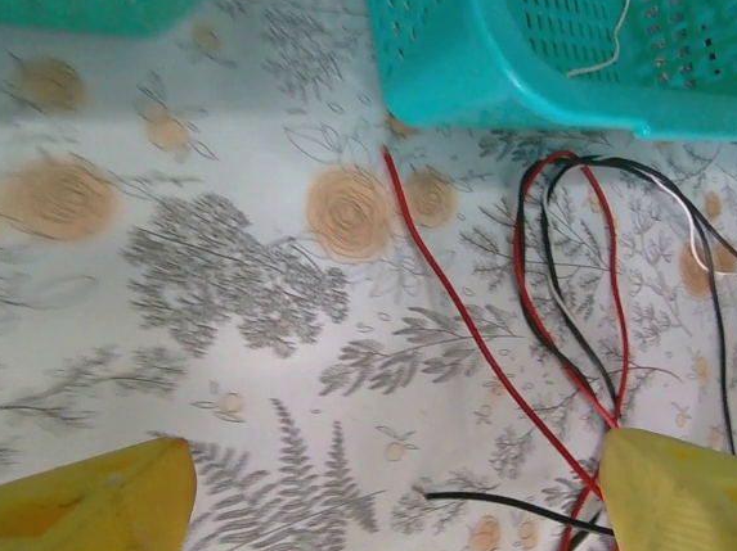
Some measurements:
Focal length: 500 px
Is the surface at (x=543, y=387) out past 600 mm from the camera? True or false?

False.

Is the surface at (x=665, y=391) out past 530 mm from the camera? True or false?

False.

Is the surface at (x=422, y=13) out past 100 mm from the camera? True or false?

True.

